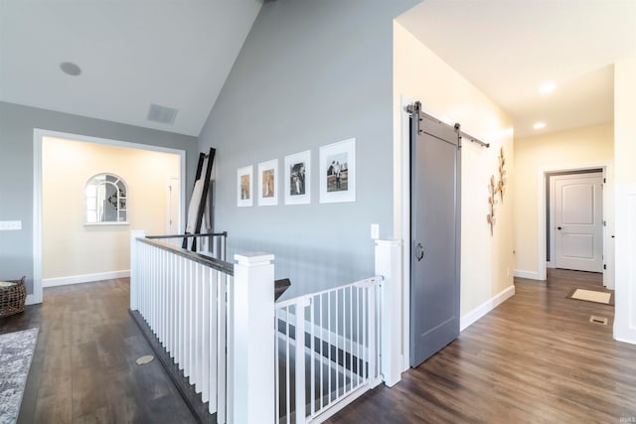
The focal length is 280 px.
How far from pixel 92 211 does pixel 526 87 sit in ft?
23.0

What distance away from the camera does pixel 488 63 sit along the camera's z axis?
2.75 meters

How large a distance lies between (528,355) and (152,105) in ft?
18.6

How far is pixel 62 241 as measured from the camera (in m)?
4.91

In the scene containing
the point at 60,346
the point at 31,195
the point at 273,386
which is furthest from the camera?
the point at 31,195

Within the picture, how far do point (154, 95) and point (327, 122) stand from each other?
320cm

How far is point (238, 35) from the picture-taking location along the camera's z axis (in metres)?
3.94

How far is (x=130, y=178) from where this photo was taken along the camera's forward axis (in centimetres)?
552

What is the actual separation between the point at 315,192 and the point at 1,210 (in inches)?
167

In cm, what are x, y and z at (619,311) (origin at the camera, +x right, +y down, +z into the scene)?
(287, 95, 267)

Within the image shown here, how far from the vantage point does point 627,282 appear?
264 centimetres

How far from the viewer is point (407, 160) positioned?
2.24 meters

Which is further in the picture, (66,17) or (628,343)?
(66,17)

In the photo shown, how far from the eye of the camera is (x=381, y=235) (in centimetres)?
222

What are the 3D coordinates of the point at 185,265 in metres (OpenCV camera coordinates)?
(-0.94, 0.38, 1.99)

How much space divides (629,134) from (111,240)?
24.5 feet

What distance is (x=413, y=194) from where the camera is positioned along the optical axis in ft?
7.40

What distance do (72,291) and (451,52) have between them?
6135mm

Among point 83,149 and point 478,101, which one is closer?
point 478,101

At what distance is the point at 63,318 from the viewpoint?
10.9 ft

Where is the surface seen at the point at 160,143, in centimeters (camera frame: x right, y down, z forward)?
(-277, -120, 493)

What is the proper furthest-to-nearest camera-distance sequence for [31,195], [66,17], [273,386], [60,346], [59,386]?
[31,195]
[66,17]
[60,346]
[59,386]
[273,386]
